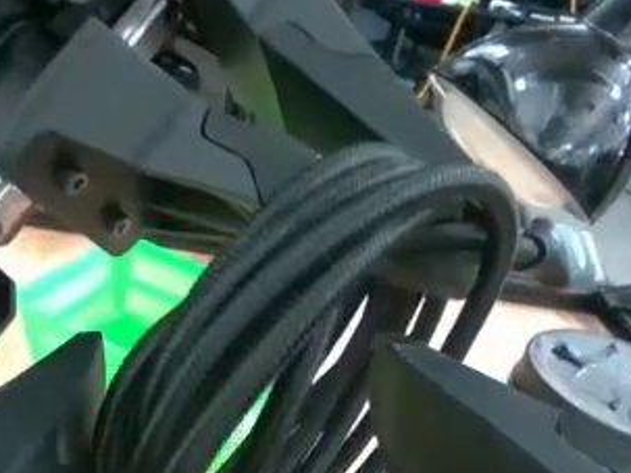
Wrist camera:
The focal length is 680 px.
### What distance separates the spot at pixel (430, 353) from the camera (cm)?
Around 9.8cm.

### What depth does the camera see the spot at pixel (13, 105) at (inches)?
Its depth is about 4.5in.

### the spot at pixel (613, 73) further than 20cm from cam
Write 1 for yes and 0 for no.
1

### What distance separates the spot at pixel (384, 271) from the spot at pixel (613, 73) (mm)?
Straight line: 334mm.

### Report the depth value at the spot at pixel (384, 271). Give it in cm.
Looks like 10.9cm.

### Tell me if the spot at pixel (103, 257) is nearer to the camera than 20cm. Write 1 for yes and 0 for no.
0

